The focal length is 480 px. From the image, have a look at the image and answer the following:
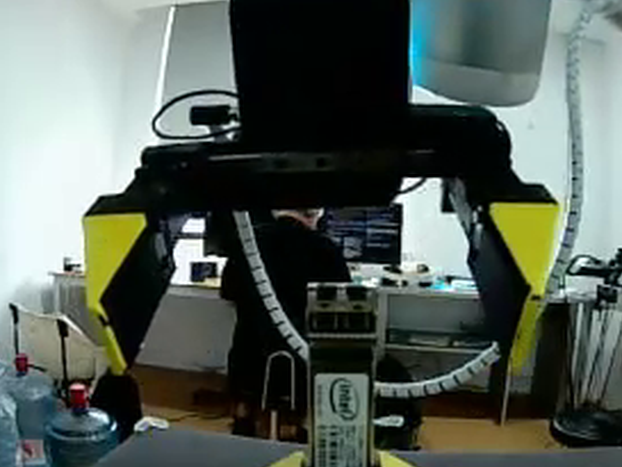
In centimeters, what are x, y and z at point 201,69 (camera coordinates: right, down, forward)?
(-74.1, -111.3, 305.1)

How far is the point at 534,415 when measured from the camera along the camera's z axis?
250.3 centimetres

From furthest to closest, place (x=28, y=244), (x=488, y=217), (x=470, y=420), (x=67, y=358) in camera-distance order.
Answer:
(x=470, y=420) → (x=28, y=244) → (x=67, y=358) → (x=488, y=217)

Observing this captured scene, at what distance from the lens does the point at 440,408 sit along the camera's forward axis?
8.703 feet

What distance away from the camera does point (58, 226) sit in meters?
2.532

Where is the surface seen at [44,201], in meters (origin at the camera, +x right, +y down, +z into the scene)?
(-1.499, -0.207, 2.399)

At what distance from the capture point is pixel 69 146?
2588mm

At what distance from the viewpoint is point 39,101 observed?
227.9cm

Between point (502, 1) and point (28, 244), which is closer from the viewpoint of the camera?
point (502, 1)

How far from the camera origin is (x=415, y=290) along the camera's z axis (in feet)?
7.763

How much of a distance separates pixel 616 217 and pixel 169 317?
302.0 cm

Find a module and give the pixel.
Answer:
[340, 406]

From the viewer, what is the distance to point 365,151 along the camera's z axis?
177mm

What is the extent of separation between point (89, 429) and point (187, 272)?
4.869 ft

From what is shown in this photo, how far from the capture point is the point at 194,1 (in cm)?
299.9

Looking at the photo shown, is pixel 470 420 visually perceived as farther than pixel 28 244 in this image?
Yes

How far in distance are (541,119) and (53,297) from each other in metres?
3.132

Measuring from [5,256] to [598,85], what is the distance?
3.628 metres
